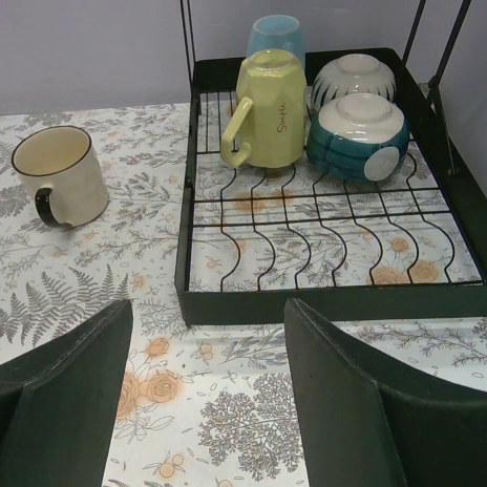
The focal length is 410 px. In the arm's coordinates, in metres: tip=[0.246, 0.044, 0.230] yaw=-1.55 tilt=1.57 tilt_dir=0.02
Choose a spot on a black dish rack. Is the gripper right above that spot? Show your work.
Black dish rack: pixel (346, 303)
Where the gripper would land: (233, 464)
Gap right in the image ≈ 0.099 m
Gap up in the image ≈ 0.108 m
Image right, in the arm's axes = (cos(yaw), sin(yaw)) = (cos(-1.55), sin(-1.55)) = (0.021, -1.000)
Image up, in the arm's axes = (-sin(yaw), cos(yaw)) = (1.000, 0.021)
Move = gap right * image right + gap up * image up = 0.099 * (0.021, -1.000) + 0.108 * (1.000, 0.021) = (0.110, -0.097) m
Target = tip + move = (0.246, 0.044) + (0.110, -0.097) = (0.356, -0.053) m
Length of the move = sqrt(0.110^2 + (-0.097)^2) = 0.147 m
Lined up (within 0.02 m)? 0.147 >= 0.02, so no
